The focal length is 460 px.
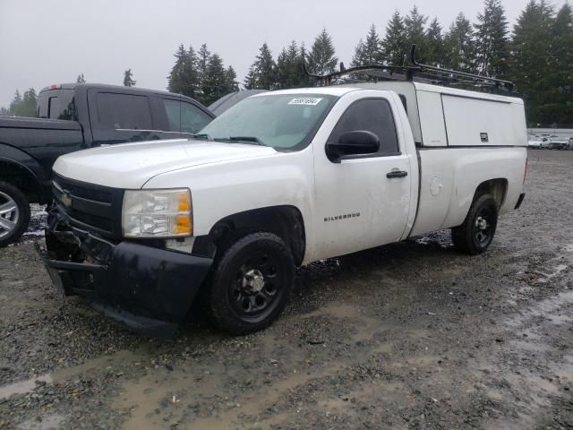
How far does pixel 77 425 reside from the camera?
7.71 feet

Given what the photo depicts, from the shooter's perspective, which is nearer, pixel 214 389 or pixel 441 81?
pixel 214 389

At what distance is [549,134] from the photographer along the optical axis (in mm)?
44156

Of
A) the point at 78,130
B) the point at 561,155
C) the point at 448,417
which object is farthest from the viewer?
the point at 561,155

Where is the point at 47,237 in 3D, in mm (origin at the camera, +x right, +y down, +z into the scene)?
(-1871, 179, 3574)

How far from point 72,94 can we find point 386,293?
4520 mm

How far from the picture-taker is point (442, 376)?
2930 mm

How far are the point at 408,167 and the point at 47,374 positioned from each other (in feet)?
11.2

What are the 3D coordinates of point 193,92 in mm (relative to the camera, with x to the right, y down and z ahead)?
(-14310, -18872, 70375)

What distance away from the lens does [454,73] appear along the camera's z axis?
557cm

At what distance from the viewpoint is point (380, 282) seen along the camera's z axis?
4738 mm

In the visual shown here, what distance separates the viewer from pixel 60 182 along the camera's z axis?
3518mm

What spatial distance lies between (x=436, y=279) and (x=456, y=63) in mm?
71985

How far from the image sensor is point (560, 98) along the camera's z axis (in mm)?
57625

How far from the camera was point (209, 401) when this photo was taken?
8.53ft

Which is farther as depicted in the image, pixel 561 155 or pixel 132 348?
pixel 561 155

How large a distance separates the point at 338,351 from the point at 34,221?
5683mm

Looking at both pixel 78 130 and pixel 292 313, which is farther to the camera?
pixel 78 130

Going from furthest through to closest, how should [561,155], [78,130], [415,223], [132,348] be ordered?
[561,155]
[78,130]
[415,223]
[132,348]

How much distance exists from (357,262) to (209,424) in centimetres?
327

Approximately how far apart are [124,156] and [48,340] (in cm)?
141

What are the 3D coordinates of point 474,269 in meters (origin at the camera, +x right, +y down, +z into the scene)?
(2.18, 0.63, 5.29)

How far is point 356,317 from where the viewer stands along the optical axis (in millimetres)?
3822
